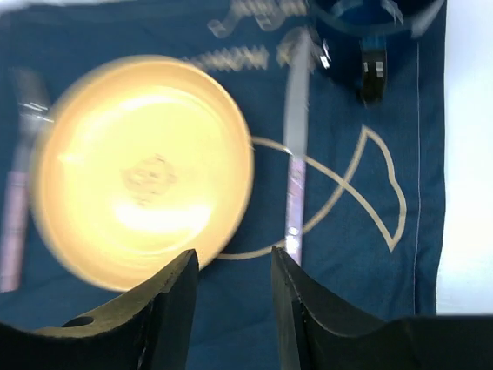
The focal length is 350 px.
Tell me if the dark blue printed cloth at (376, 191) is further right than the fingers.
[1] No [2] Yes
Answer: [2]
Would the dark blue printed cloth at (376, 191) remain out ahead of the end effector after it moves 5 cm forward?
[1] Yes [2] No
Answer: [1]
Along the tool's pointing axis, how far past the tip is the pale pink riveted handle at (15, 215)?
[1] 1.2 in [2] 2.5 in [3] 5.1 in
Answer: [3]
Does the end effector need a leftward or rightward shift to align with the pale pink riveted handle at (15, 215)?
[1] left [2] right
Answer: [1]
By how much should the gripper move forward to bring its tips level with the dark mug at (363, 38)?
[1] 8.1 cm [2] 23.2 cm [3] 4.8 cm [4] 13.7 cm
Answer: [4]
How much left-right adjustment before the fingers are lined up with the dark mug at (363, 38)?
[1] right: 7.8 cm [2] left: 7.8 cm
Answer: [1]
